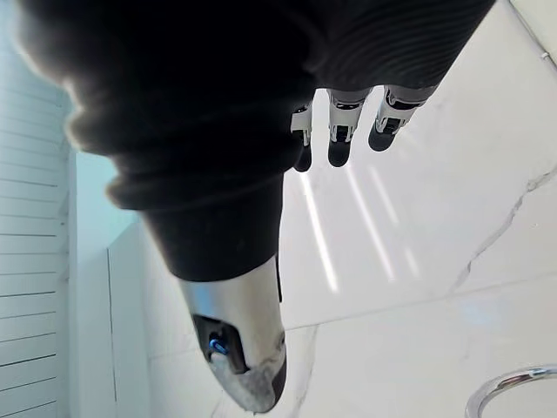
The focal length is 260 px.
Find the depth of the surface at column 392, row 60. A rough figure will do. 71 mm.
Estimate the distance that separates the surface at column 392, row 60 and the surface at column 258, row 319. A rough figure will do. 77 mm.
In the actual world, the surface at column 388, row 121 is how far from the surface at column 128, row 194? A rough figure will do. 129 mm.
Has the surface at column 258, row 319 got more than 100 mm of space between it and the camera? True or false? False.
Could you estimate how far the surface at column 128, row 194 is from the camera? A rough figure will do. 51 mm.
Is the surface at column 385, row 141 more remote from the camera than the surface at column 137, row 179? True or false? True.
